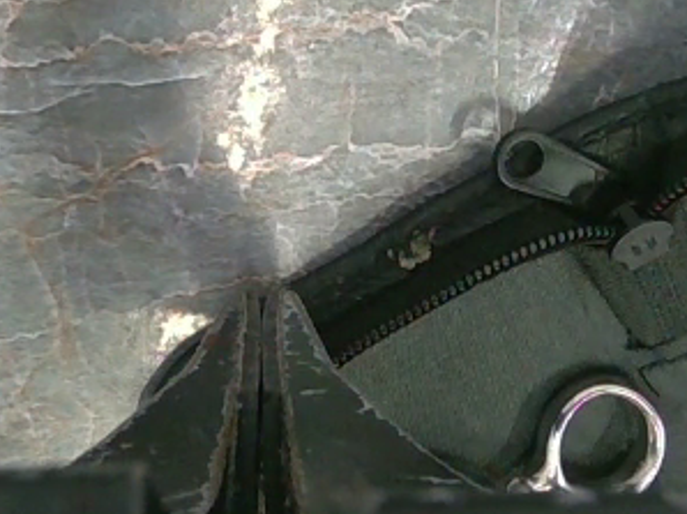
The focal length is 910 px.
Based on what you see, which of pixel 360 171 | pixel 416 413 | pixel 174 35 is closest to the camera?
pixel 174 35

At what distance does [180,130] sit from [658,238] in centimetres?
8.3

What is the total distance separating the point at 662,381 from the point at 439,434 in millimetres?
45

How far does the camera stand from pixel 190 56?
0.426ft

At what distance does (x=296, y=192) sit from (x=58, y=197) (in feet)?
0.123

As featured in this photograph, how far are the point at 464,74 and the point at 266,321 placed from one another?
51mm

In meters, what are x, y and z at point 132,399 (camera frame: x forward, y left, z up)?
(0.157, 0.037, -0.025)

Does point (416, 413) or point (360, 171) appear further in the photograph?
point (416, 413)

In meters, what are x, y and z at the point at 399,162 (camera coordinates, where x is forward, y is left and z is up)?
(0.150, -0.009, 0.016)

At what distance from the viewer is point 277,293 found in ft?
0.492

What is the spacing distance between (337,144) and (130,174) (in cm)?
3.3

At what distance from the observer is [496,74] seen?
14.8 centimetres

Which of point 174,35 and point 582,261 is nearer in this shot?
point 174,35

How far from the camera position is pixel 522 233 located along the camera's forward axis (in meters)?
0.156

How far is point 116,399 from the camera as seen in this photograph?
15.5 centimetres

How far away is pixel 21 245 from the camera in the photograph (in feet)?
0.446

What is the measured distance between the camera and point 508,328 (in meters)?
0.166

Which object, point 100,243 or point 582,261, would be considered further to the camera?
point 582,261

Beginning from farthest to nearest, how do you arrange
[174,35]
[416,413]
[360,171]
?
[416,413]
[360,171]
[174,35]

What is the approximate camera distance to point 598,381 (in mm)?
175

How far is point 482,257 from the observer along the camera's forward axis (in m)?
0.155

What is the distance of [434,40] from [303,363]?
0.190ft

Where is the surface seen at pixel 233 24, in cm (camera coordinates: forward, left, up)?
(13.0, 1.6, 3.4)
